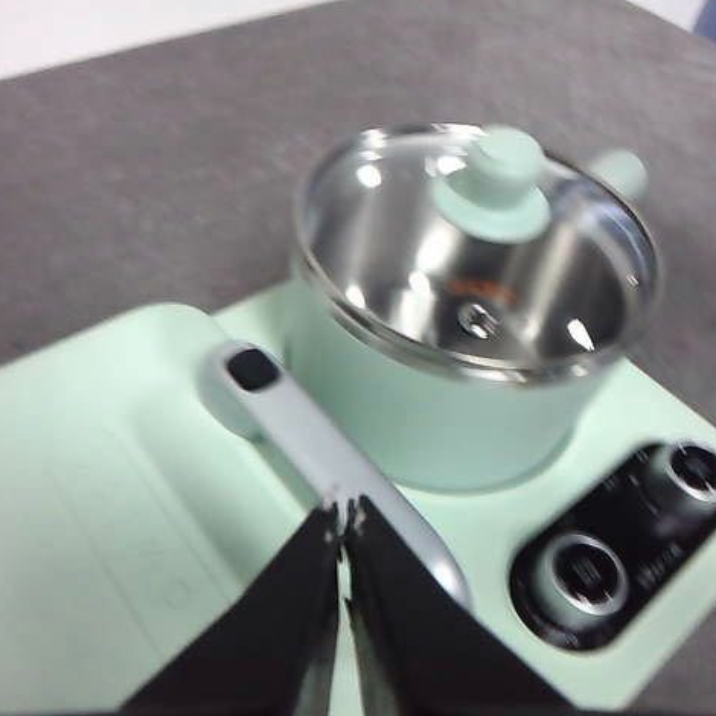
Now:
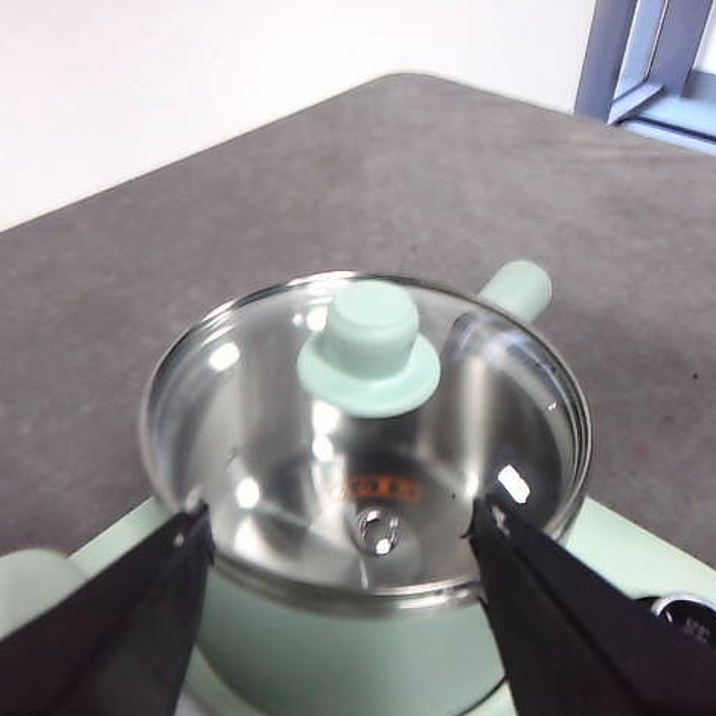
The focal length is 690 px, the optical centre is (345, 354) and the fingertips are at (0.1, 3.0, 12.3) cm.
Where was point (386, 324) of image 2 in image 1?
[519, 164]
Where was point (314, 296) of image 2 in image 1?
[448, 142]
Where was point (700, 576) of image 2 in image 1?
[712, 437]
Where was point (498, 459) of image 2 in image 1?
[565, 314]
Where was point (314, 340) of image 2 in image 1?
[446, 176]
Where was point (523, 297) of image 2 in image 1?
[623, 181]
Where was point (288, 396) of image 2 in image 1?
[405, 231]
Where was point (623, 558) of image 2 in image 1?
[651, 411]
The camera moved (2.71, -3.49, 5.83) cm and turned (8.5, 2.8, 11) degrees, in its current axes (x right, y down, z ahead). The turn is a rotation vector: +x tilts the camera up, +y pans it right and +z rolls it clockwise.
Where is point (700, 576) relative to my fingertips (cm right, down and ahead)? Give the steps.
In image 1: (712, 437)
Lens distortion: small
Corrected for the turn = (712, 437) rotated by (-8.5, -2.8, -11) degrees = (696, 470)
Disparity in y = 470 − 576 = -106 px
Pixels from centre = 470 − 354 = 116 px
Depth = (focal length × move down − pixels from centre × move ahead) ÷ disparity = (690 × (-3.49) − 116 × 5.83) ÷ (-106) = (-2408.1 − 676.28) ÷ (-106) = -3084.38 ÷ (-106) = 29.1 cm
Right of the camera ≈ 14.8 cm
Down from the camera ≈ 9.3 cm
Offset = (right, down, depth) − fingertips = (14.8, 9.3, 29.1) − (0.1, 3.0, 12.3) = (14.7, 6.3, 16.8) cm
Between the fingers? no
